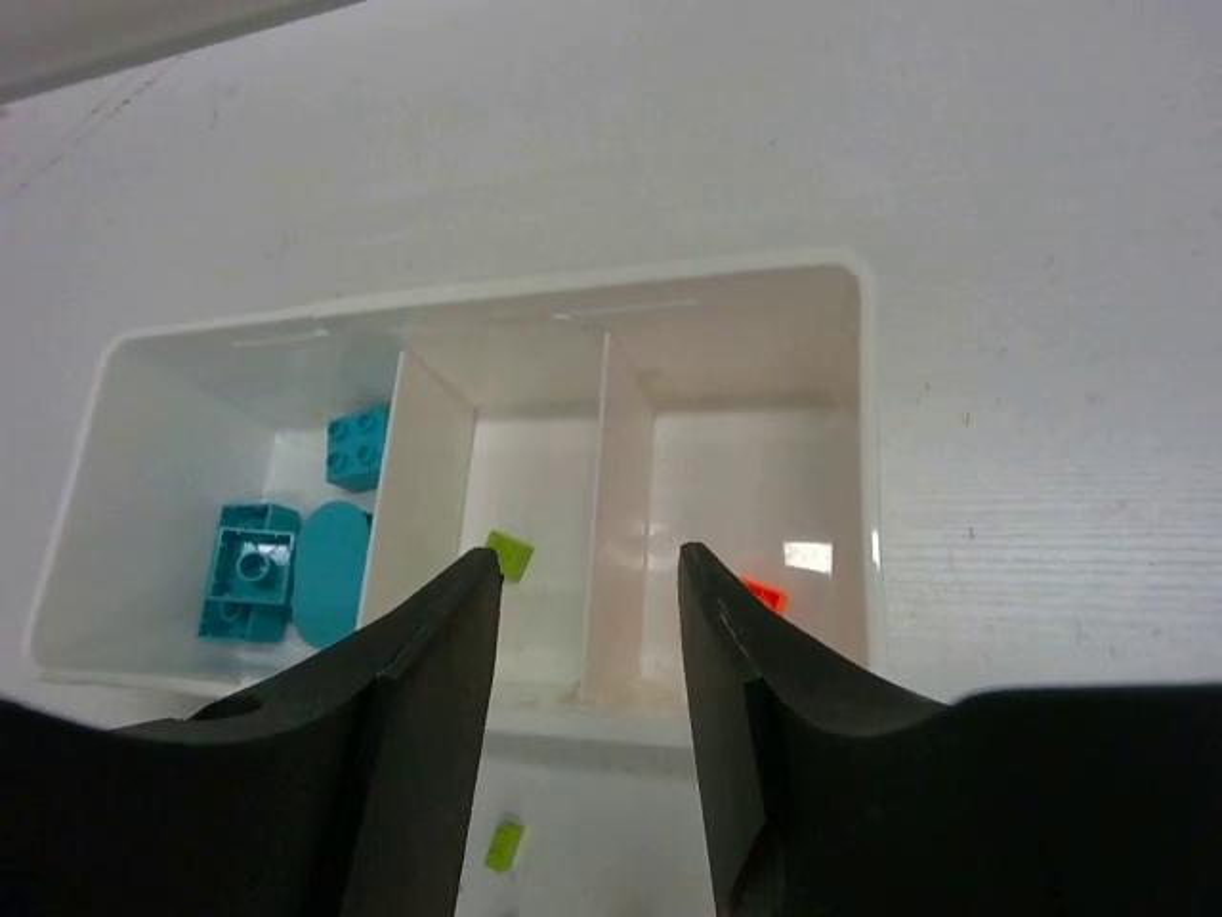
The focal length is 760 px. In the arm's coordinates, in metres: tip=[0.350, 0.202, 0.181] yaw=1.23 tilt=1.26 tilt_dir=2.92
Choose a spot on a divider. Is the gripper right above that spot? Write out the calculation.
Divider: at (625, 411)
Spot straight below the gripper: (738, 650)
Offset right in the picture ≈ -0.028 m
Offset up in the picture ≈ 0.082 m
Picture right, in the arm's axes = (cos(yaw), sin(yaw)) = (cos(1.23), sin(1.23)) = (0.334, 0.942)
Picture up, in the arm's axes = (-sin(yaw), cos(yaw)) = (-0.942, 0.334)
Move = offset right × picture right + offset up × picture up = -0.028 × (0.334, 0.942) + 0.082 × (-0.942, 0.334) = (-0.087, 0.001) m
Target = tip + move = (0.350, 0.202) + (-0.087, 0.001) = (0.263, 0.203) m
Distance to move = √((-0.087)² + 0.001²) = 0.087 m
Lined up (within 0.02 m)? 0.087 ≥ 0.02, so no
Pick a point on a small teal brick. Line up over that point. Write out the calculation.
Small teal brick: at (358, 434)
Spot straight below the gripper: (738, 650)
Offset right in the picture ≈ -0.165 m
Offset up in the picture ≈ 0.102 m
Picture right, in the arm's axes = (cos(yaw), sin(yaw)) = (cos(1.23), sin(1.23)) = (0.334, 0.942)
Picture up, in the arm's axes = (-sin(yaw), cos(yaw)) = (-0.942, 0.334)
Move = offset right × picture right + offset up × picture up = -0.165 × (0.334, 0.942) + 0.102 × (-0.942, 0.334) = (-0.151, -0.121) m
Target = tip + move = (0.350, 0.202) + (-0.151, -0.121) = (0.199, 0.081) m
Distance to move = √((-0.151)² + (-0.121)²) = 0.193 m
Lined up before moving (within 0.02 m)? 0.193 ≥ 0.02, so no
